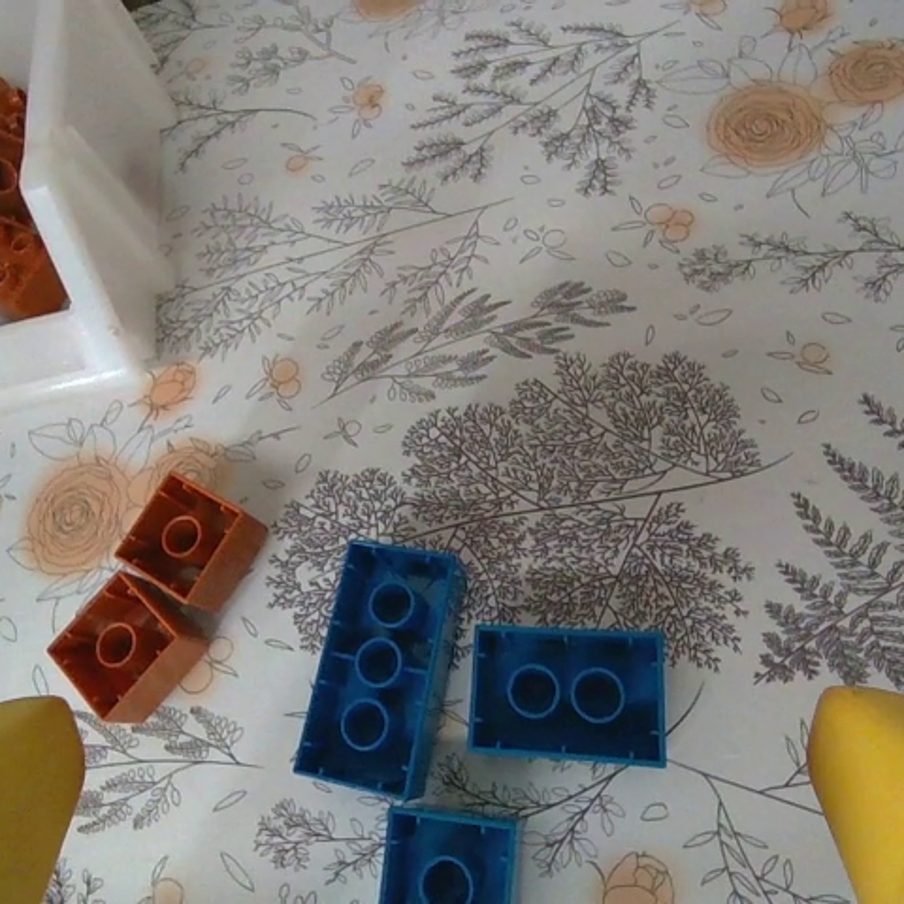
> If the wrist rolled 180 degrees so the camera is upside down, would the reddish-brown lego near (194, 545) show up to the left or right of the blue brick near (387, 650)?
right
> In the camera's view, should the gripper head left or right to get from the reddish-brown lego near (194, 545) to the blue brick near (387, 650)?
right
